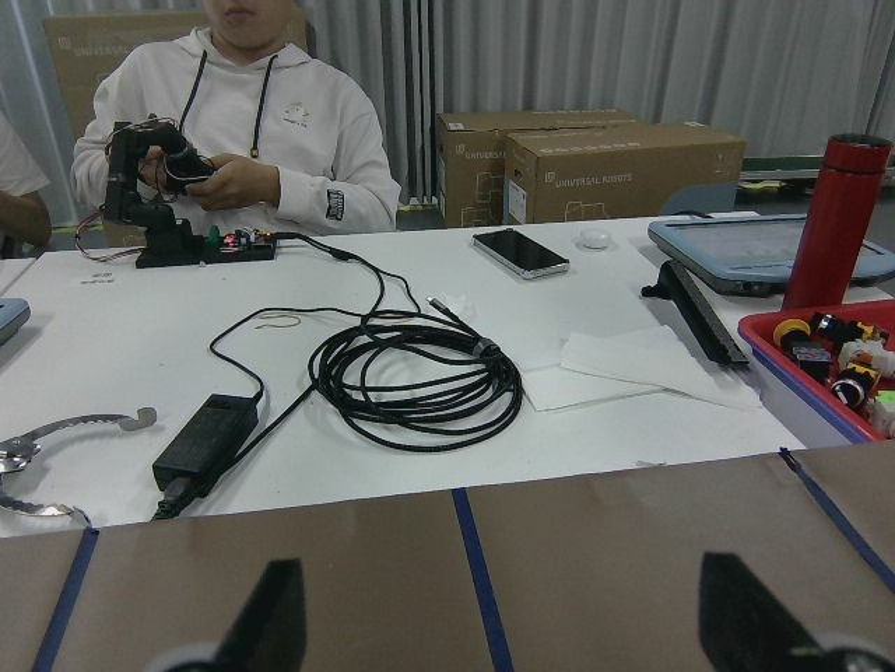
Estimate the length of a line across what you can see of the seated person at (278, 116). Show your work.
Real size ≈ 55.3 cm
Opposite edges: (95, 115), (377, 118)
Size in the image = √((377 − 95)² + (118 − 115)²) = 282 px
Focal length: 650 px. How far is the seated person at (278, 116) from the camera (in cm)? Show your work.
Depth = focal length × real size ÷ size in the image = 650 × 55.3 ÷ 282 = 127.5 cm
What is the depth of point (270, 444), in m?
0.605
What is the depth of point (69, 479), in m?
0.563
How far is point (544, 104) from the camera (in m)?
3.234
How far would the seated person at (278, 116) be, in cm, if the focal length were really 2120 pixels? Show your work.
Depth = focal length × real size ÷ size in the image = 2120 × 55.3 ÷ 282 = 415.7 cm
